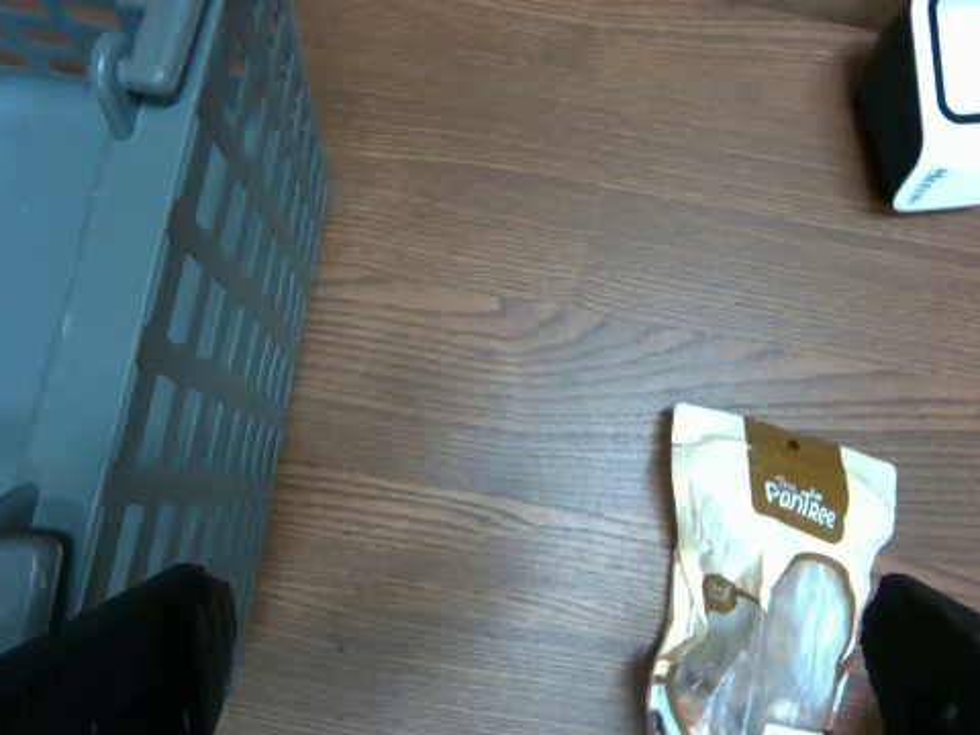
Operator: my fingertips and the brown snack pouch at 787,499, less than 20 cm apart? (Y/N)
Robot: N.
Operator: what is distance of the grey basket at 105,201 to the camera
Robot: 15.7 cm.
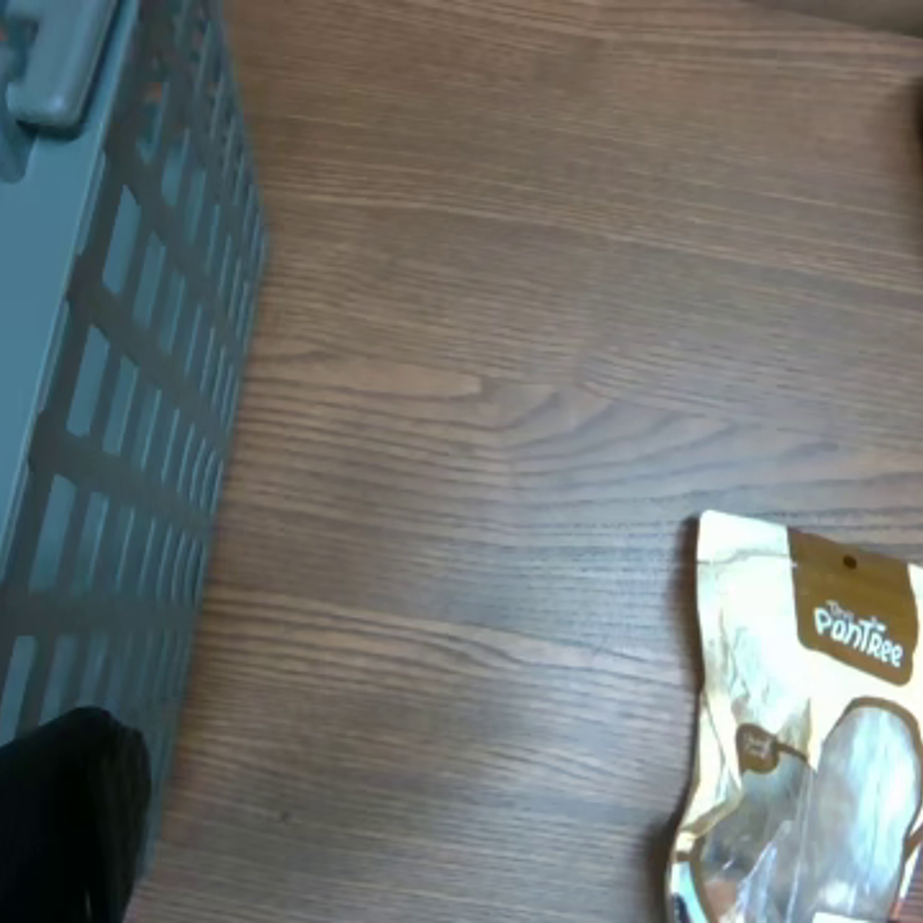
Operator: my fingertips and the brown snack pouch at 834,626, less than 72 cm apart? (Y/N)
Robot: Y.
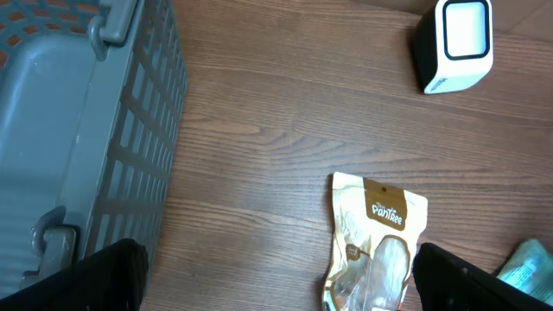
Operator: my fingertips and the grey basket at 87,135, less than 20 cm apart? (Y/N)
Robot: Y.
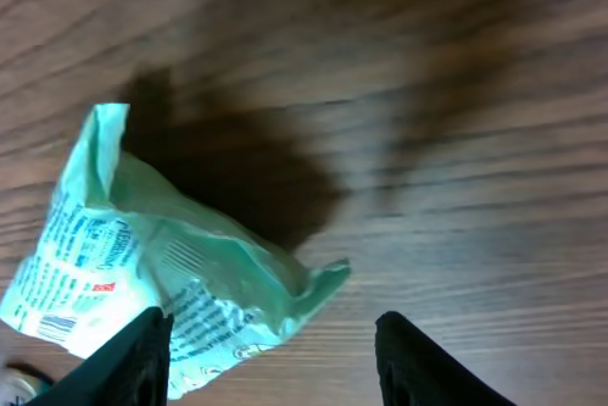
Operator: my fingertips and the green packet at 138,249, less than 2 cm apart? (Y/N)
Robot: N.
